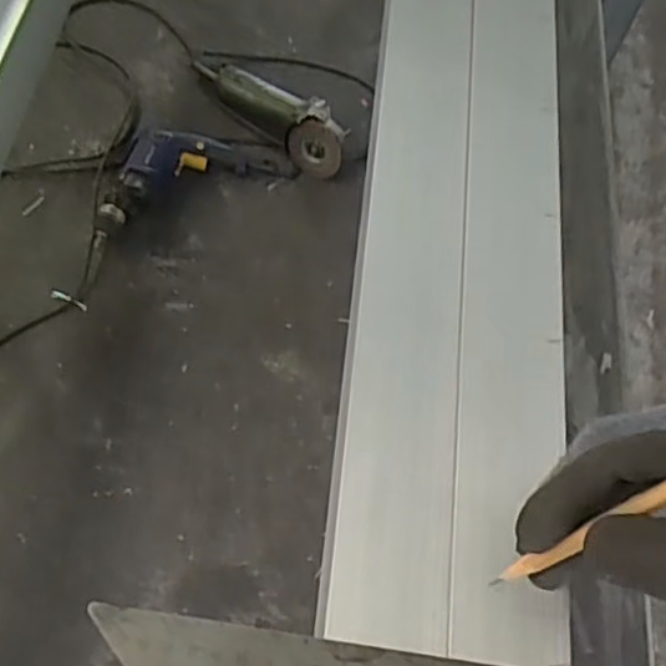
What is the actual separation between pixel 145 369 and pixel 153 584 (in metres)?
0.30

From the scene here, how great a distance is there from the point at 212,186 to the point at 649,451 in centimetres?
107.6

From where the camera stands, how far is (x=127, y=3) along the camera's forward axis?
1.42 meters

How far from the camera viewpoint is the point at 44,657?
36.05 inches

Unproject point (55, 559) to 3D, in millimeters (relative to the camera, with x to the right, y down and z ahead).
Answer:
(-342, 279, 970)

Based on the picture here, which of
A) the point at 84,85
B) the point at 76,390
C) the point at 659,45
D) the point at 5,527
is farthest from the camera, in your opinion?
the point at 659,45

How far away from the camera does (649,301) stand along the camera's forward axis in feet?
4.12

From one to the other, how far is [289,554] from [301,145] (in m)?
0.63

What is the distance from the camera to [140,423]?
1080 mm

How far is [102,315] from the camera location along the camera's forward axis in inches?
45.29

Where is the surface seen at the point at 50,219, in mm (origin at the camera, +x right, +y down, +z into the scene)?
(-426, -171, 1214)

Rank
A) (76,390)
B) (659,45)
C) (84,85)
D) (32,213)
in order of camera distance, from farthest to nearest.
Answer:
1. (659,45)
2. (84,85)
3. (32,213)
4. (76,390)

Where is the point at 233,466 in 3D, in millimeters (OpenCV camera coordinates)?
(-132, 176, 1062)

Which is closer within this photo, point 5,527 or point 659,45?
point 5,527

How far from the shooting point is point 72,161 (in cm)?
126.1

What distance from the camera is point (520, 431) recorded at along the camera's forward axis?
40.6 cm

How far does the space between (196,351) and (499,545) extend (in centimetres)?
83.1

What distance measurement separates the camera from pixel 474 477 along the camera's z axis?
1.255 feet

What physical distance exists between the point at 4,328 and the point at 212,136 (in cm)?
46.2

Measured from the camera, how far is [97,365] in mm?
1113

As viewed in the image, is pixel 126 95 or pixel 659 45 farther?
pixel 659 45

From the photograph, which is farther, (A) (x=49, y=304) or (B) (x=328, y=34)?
(B) (x=328, y=34)

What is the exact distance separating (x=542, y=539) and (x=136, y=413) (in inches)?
33.89
